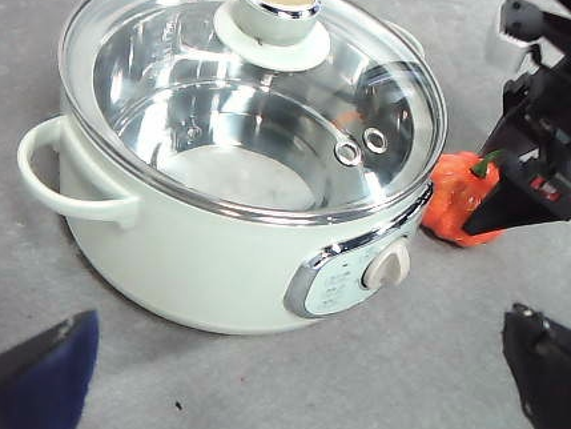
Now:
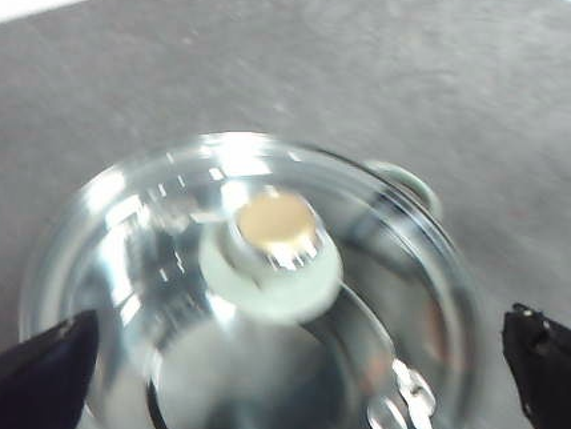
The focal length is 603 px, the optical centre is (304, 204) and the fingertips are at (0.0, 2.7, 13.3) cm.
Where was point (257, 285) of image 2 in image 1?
[258, 42]
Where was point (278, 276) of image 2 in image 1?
[277, 34]
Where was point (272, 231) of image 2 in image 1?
out of view
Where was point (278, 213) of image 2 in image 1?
out of view
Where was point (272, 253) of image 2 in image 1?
[274, 6]
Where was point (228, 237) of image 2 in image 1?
[240, 3]
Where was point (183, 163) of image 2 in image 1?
out of view
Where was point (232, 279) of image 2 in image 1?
[239, 36]
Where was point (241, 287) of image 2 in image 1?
[246, 41]
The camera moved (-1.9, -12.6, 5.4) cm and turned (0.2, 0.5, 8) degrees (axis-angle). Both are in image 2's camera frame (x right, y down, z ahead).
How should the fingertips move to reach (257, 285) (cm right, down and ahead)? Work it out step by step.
In image 1: (258, 42)
Lens distortion: small
With the camera's turn undone = (258, 42) rotated by (-0.2, -0.5, -8) degrees = (231, 52)
Shift in y = 52 - 285 = -233 px
Pixels from centre = 52 - 204 = -152 px
Depth = (focal length * move down - pixels from centre * move ahead) / shift = (603 * (-12.6) - (-152) * 5.4) / (-233) = (-7597.8 - (-820.8)) / (-233) = -6777 / (-233) = 29.1 cm
Right of the camera = (x - centre x) * depth / focal length = (257 - 304) * 29.1 / 603 = -2.3 cm
Down from the camera = (y - centre y) * depth / focal length = (285 - 204) * 29.1 / 603 = 3.9 cm
From the fingertips = (right, down, depth) - fingertips = (-2.3, 3.9, 29.1) - (0.0, 2.7, 13.3) = (-2.3, 1.2, 15.8) cm
Between the fingers? no
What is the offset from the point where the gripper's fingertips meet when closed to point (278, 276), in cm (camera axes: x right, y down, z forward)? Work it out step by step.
In image 1: (277, 34)
Lens distortion: small
With the camera's turn undone = (277, 34) rotated by (-0.2, -0.5, -8) degrees = (249, 42)
Shift in y = 42 - 276 = -234 px
Pixels from centre = 42 - 204 = -162 px
Depth = (focal length * move down - pixels from centre * move ahead) / shift = (603 * (-12.6) - (-162) * 5.4) / (-234) = (-7597.8 - (-874.8)) / (-234) = -6723 / (-234) = 28.7 cm
Right of the camera = (x - centre x) * depth / focal length = (278 - 304) * 28.7 / 603 = -1.2 cm
Down from the camera = (y - centre y) * depth / focal length = (276 - 204) * 28.7 / 603 = 3.4 cm
From the fingertips = (right, down, depth) - fingertips = (-1.2, 3.4, 28.7) - (0.0, 2.7, 13.3) = (-1.2, 0.7, 15.4) cm
Between the fingers? no
